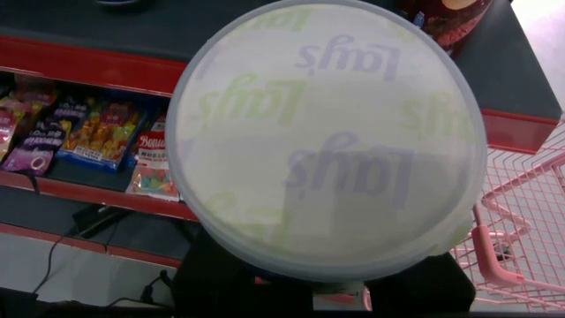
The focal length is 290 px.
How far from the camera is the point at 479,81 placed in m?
0.301

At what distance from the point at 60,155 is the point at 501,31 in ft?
2.908

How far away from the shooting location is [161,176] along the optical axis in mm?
672

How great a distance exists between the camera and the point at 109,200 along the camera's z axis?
692 mm

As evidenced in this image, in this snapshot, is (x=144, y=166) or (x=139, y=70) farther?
(x=144, y=166)

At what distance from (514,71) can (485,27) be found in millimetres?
81

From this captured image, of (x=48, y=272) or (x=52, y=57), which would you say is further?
(x=48, y=272)

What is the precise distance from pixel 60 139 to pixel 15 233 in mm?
595

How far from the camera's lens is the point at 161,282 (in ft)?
3.443

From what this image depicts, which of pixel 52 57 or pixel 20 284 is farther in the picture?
pixel 20 284

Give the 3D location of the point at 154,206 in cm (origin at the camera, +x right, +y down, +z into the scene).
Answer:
(-29.6, 11.0, 68.0)

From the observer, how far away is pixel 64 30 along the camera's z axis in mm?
326

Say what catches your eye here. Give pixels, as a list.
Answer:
- pink cart (521, 230)

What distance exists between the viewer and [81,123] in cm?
73.2

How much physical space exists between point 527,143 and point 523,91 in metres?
0.054

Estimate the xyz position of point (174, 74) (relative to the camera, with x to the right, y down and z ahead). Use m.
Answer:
(-0.114, -0.091, 0.311)

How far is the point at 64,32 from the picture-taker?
0.325 metres

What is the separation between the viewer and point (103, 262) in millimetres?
1069
